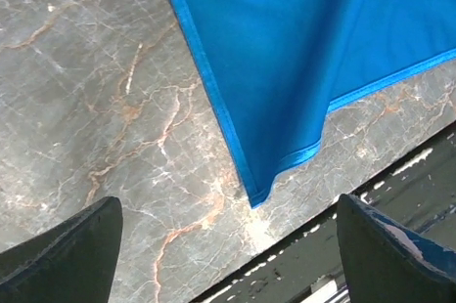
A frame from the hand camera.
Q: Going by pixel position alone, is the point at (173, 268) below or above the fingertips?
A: The point at (173, 268) appears below the fingertips in the image.
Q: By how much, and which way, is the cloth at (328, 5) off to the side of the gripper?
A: Approximately 7.5 centimetres right.
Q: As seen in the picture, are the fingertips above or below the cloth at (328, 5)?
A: The fingertips appear below the cloth at (328, 5) in the picture.
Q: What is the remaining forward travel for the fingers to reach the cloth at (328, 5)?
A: The cloth at (328, 5): 20.5 centimetres.
